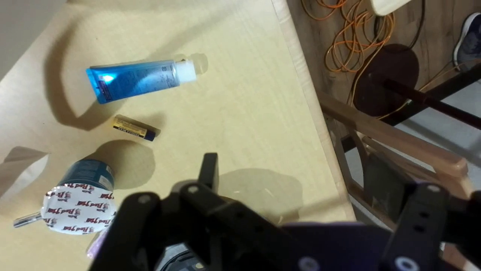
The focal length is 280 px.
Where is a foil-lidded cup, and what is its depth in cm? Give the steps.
Pixel: (79, 209)
Opposite edges: (76, 162), (76, 234)
Apparent span = 234 − 162 = 72 px
Real span ≈ 10.9 cm
Distance = focal length × real span ÷ apparent span = 280 × 10.9 ÷ 72 = 42.4 cm
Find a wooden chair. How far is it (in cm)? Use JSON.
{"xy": [394, 131], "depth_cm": 66.8}
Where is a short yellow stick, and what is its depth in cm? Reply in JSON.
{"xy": [129, 128], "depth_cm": 42.7}
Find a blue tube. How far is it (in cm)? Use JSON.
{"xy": [131, 81], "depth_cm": 39.1}
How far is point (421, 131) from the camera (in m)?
1.308
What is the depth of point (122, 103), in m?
0.422
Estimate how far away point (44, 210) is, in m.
0.377
